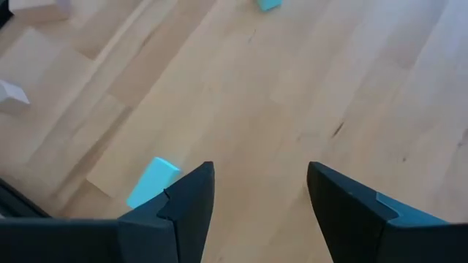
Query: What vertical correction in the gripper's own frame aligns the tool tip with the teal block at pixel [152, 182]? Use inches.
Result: 3.5 inches down
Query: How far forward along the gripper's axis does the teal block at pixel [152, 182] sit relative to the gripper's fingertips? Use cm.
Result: about 13.8 centimeters
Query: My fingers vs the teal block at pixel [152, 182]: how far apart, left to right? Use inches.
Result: 4.2 inches left
